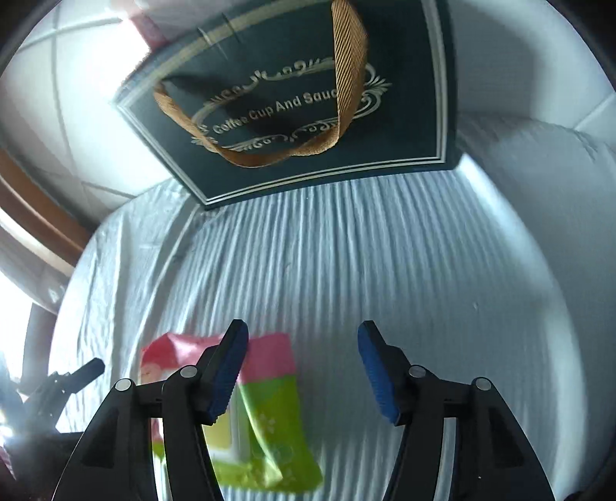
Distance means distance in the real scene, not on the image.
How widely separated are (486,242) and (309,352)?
0.147 m

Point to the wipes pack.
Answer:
(270,405)

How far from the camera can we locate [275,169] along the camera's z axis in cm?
21.0

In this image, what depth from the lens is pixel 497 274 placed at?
12.0cm

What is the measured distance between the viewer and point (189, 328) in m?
0.198

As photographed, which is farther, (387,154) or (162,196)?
(162,196)

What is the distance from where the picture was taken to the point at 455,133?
0.146 m

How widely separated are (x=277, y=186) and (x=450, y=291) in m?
0.182

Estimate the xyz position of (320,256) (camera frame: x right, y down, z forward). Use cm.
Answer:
(1.3, -0.5, 18.0)

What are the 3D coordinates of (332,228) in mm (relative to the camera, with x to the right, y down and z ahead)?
(24, -27, 187)

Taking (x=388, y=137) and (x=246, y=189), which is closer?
(x=388, y=137)

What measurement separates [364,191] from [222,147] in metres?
0.132

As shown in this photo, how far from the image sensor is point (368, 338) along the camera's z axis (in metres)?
0.097

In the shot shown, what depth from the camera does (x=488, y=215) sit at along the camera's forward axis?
0.457 ft

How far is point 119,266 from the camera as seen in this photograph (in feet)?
1.060

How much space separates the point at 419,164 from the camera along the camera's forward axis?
180 millimetres

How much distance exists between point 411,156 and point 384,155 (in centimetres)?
2.4
